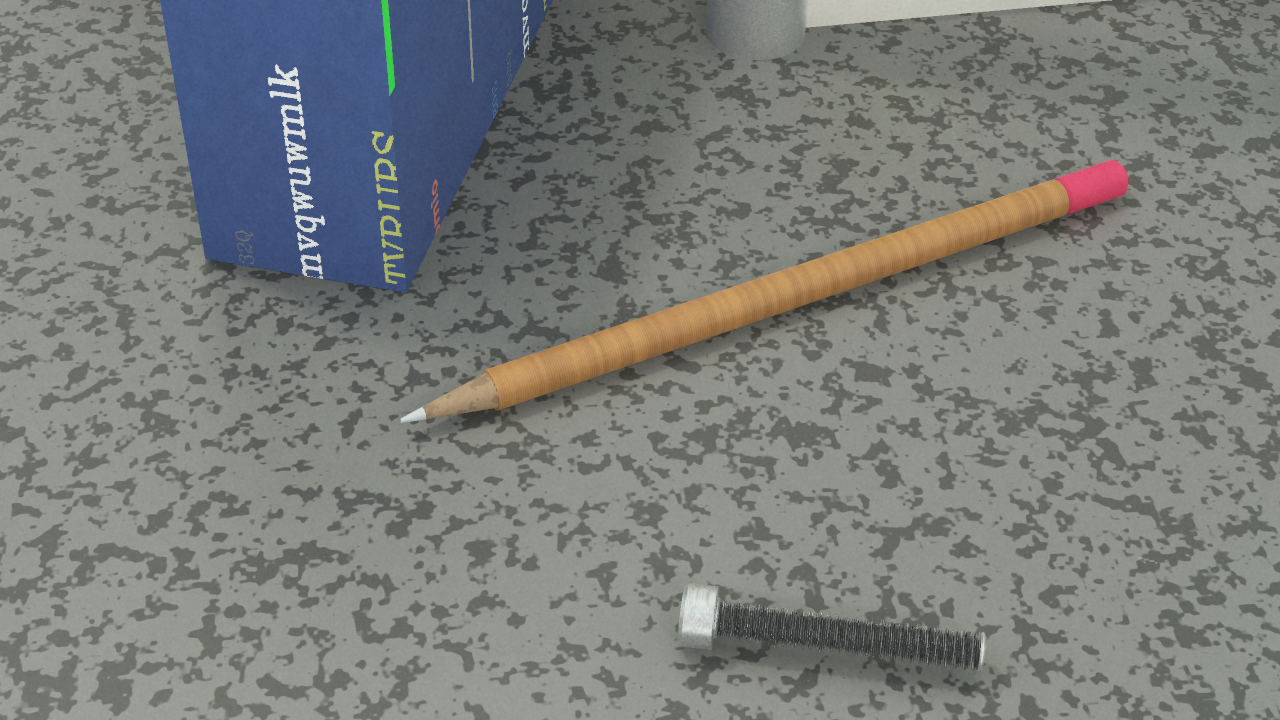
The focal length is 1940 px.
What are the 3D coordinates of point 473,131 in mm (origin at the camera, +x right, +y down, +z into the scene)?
(-32, -43, 370)

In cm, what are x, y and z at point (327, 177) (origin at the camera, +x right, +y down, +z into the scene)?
(-5.3, -3.1, 33.0)

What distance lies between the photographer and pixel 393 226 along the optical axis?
1.096 feet

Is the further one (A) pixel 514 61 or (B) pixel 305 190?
(A) pixel 514 61

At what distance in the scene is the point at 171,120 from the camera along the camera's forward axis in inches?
15.05

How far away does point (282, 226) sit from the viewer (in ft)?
1.116

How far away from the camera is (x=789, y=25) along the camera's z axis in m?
0.398

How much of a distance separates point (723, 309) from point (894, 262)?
0.113 feet

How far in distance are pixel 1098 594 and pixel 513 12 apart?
166 mm

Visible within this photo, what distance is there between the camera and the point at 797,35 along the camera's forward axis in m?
0.402

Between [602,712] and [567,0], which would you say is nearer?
[602,712]

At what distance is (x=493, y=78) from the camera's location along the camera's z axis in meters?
0.378

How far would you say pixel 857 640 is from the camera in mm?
281

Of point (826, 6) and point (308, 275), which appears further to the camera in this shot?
point (826, 6)

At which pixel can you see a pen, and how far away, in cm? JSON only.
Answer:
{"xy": [776, 293], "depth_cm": 33.7}

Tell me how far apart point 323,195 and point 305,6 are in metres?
0.038

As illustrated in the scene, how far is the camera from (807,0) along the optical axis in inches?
15.79

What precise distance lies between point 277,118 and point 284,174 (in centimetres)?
1.2
